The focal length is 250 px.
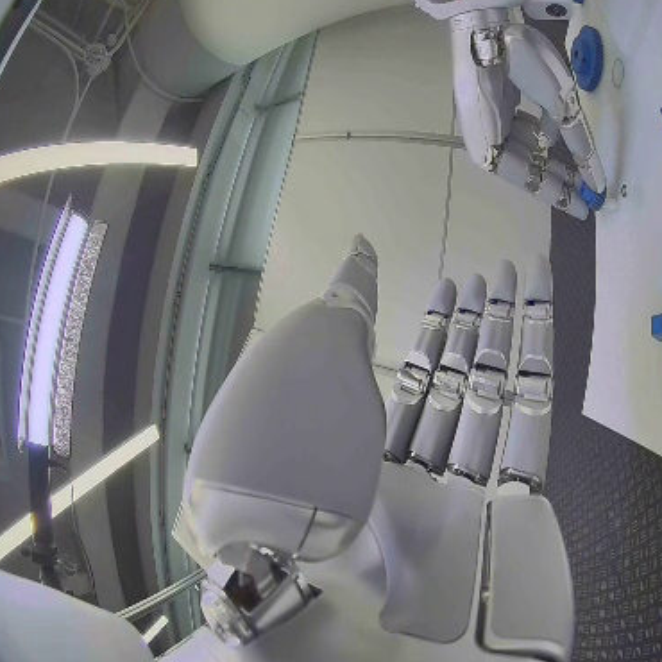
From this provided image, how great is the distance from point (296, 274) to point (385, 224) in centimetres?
49.7

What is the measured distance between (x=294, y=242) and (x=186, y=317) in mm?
1216

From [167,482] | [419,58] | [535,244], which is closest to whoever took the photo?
[535,244]

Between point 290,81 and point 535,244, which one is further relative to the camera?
point 290,81

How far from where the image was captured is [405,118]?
3.340 ft

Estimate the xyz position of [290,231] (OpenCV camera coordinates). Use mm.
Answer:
(-223, -428, 1268)

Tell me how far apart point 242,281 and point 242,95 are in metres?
1.45

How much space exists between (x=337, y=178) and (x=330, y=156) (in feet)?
0.42

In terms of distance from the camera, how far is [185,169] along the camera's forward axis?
5.965 ft

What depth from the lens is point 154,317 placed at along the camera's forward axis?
188.1 cm

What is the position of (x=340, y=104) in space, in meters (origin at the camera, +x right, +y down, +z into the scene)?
(0.033, -1.045, 1.167)

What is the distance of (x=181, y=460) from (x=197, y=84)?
2765mm

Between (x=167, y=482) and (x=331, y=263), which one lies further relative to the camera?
(x=167, y=482)

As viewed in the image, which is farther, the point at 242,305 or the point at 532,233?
the point at 242,305

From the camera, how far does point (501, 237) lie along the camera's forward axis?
844 mm

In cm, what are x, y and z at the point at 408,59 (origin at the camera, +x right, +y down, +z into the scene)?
(41.1, -124.6, 100.0)

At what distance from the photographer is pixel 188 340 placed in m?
1.90

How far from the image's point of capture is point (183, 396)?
190.6 centimetres

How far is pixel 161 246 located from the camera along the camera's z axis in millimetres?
1897

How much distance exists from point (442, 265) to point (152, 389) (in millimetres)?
2275

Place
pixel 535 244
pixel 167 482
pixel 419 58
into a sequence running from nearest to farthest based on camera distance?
pixel 535 244, pixel 419 58, pixel 167 482

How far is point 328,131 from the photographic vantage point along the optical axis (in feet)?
3.92

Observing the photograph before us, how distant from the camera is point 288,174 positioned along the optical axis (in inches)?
49.94
